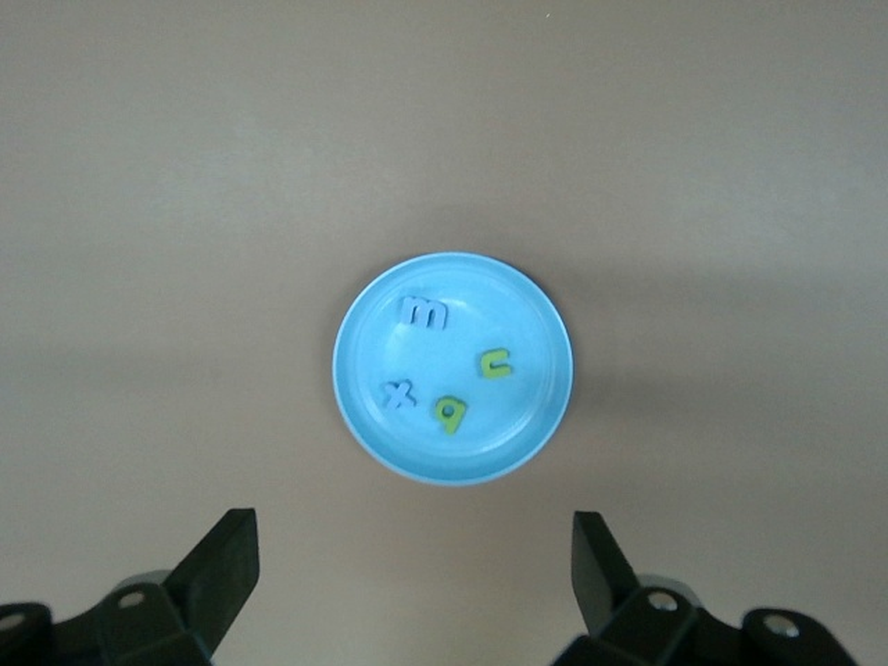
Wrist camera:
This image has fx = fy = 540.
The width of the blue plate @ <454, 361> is 19.9 cm.
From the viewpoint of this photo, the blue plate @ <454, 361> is 47.0 cm away.
